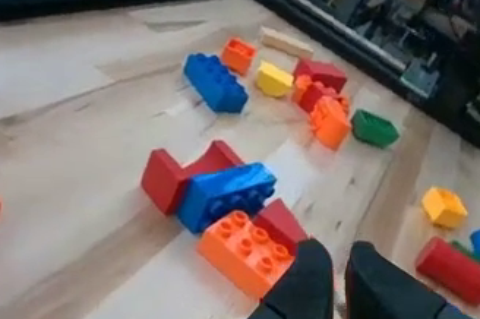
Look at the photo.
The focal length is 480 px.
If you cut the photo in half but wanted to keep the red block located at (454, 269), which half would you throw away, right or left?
Left
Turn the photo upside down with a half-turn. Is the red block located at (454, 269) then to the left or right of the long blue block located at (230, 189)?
Left
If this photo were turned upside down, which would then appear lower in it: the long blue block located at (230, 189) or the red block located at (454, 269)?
The long blue block
